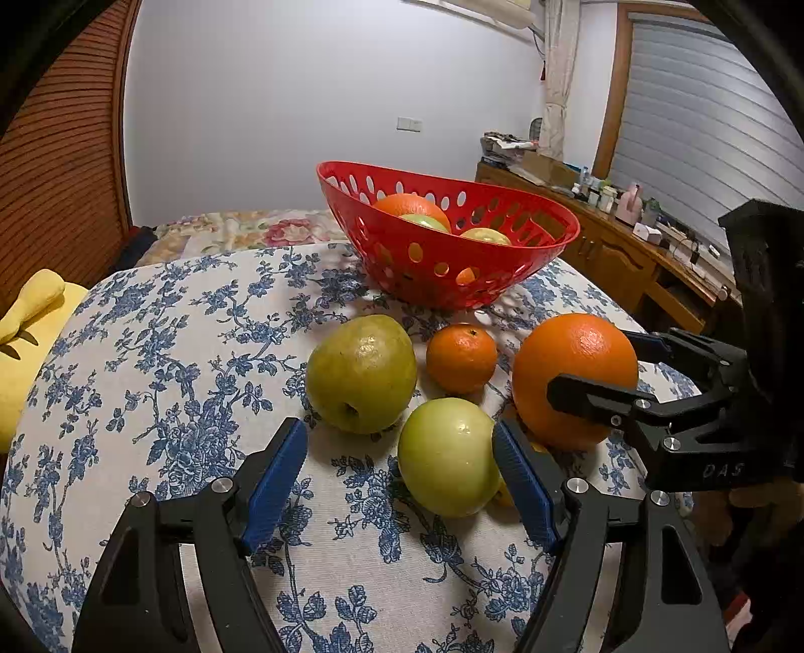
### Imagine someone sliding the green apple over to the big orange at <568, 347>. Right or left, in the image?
Right.

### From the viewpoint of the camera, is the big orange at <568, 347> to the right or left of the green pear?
Right.

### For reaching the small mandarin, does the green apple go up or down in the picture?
Up.

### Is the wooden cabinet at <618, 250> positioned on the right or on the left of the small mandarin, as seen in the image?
Right.

